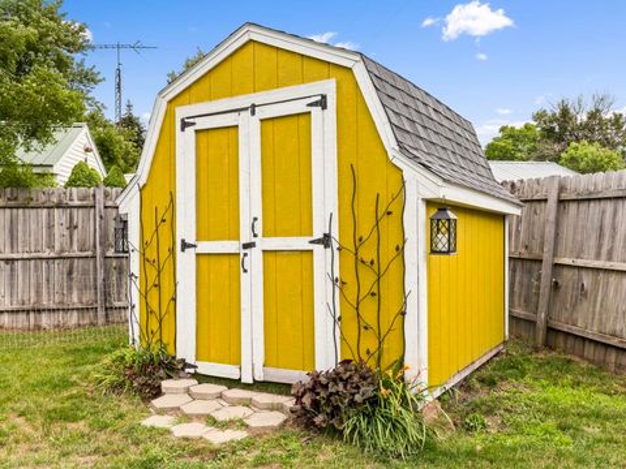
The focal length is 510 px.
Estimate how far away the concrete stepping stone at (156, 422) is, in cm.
366.2
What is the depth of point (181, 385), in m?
4.21
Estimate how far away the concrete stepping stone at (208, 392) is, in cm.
411.3
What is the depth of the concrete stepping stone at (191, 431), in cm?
346.7
